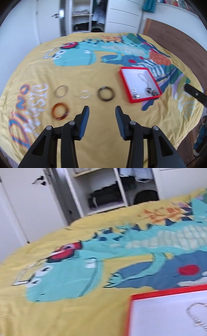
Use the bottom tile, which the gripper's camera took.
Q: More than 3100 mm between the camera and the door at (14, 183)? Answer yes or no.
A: no
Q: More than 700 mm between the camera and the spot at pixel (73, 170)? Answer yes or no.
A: yes
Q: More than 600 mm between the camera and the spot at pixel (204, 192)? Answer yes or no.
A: yes
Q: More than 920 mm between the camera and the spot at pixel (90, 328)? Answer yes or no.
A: no
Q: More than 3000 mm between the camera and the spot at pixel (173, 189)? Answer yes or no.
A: no
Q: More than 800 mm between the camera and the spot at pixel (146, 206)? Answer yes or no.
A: yes
